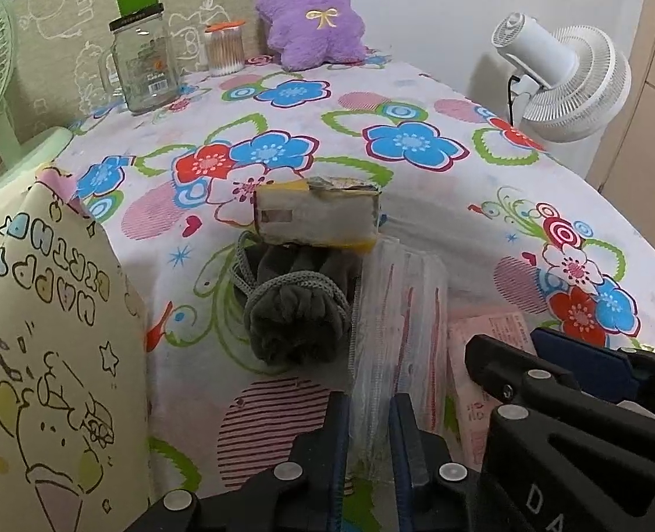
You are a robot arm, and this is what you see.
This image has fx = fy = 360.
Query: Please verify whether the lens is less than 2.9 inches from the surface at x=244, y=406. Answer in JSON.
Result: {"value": false}
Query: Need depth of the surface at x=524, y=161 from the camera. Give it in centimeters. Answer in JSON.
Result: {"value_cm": 25.2}
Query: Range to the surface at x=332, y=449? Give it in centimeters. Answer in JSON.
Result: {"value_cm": 8.3}
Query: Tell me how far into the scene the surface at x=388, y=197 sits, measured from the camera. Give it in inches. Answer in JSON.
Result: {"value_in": 8.7}
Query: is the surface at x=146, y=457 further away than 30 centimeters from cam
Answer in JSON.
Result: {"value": false}
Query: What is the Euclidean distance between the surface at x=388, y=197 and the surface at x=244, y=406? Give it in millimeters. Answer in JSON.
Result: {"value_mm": 150}
